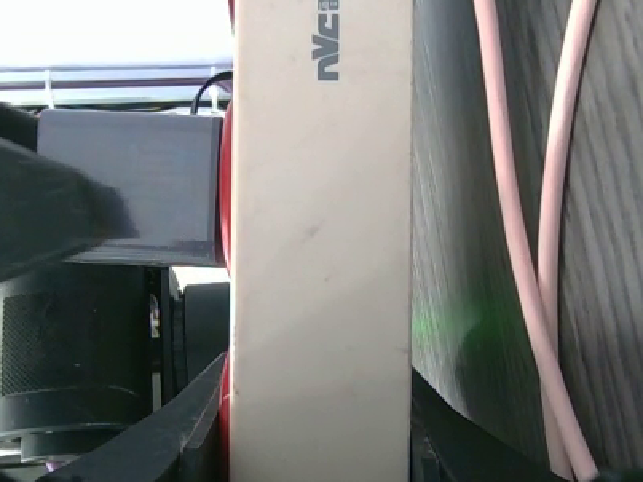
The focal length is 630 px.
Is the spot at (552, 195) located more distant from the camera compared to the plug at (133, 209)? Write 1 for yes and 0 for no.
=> 0
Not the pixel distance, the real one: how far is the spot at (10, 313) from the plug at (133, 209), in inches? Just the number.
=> 6
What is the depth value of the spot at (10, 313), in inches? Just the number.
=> 9
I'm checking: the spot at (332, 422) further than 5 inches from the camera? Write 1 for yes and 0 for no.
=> 0
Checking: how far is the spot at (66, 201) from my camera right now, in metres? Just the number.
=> 0.10
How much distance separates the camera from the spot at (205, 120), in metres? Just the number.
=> 0.12
